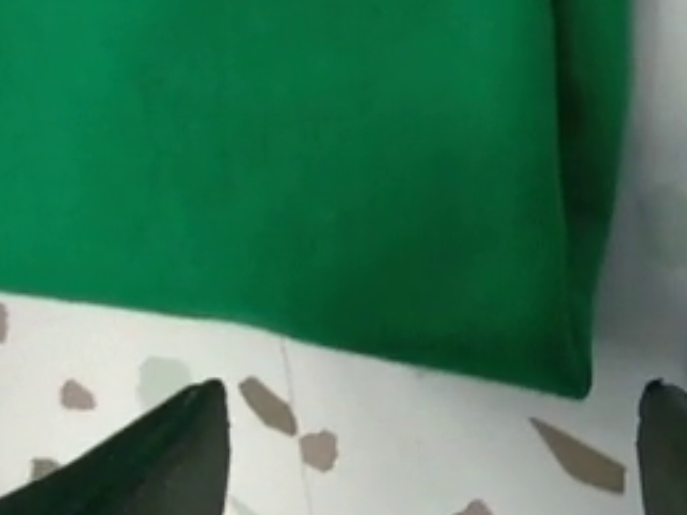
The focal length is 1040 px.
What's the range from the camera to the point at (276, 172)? The point at (276, 172) is at a depth of 164 mm.
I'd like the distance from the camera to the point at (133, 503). From where the picture was taken, the point at (133, 503) is about 105 mm away.
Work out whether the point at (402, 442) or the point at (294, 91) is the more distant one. Of the point at (402, 442) and the point at (294, 91), the camera is farther from the point at (402, 442).
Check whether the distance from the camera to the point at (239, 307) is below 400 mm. yes
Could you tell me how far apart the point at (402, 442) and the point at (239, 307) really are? The segment joining the point at (402, 442) and the point at (239, 307) has a length of 38 mm.
